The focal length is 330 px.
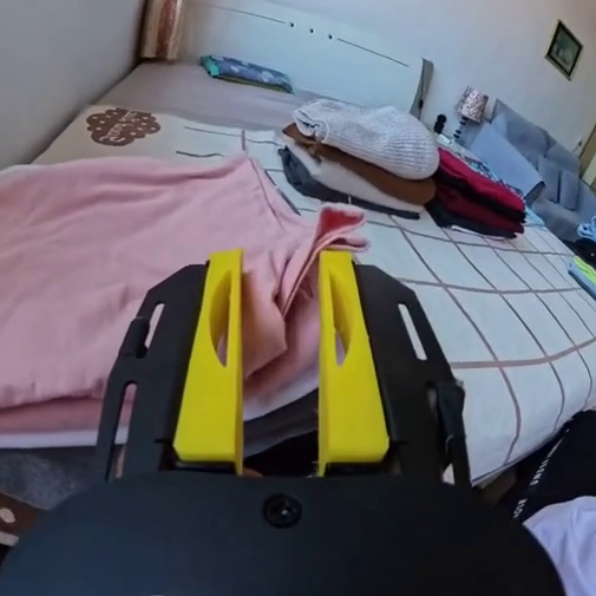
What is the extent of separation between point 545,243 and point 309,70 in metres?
2.338

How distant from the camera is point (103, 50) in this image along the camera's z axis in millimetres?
1082

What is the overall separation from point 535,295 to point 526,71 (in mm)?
3745

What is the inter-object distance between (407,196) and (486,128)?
3022 mm

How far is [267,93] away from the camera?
2002 millimetres

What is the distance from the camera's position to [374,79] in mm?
2685

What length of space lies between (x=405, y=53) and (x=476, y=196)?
2454 millimetres

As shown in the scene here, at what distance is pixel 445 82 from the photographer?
2.837m

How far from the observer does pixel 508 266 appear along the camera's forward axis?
3.666 ft

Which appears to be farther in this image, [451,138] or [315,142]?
[451,138]

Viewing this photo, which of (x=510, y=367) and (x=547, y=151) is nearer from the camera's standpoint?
(x=510, y=367)

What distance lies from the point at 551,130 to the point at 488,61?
1.643 meters

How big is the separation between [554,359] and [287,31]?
114.91 inches

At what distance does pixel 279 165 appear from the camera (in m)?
1.059

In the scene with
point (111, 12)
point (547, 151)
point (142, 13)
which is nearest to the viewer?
point (111, 12)

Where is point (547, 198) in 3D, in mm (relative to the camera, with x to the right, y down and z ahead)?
(2942, -1049, 3176)

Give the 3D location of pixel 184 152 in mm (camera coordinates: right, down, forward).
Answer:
(-348, -446, 924)

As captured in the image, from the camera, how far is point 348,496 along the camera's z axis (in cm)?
5.5

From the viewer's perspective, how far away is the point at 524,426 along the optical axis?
61.4cm

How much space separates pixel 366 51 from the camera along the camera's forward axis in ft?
8.144

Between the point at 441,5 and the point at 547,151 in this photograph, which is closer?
the point at 441,5

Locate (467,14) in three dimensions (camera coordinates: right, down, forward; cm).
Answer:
(182.1, -275.6, 233.3)

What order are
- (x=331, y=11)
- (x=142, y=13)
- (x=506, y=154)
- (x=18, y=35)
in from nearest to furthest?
(x=18, y=35)
(x=142, y=13)
(x=331, y=11)
(x=506, y=154)
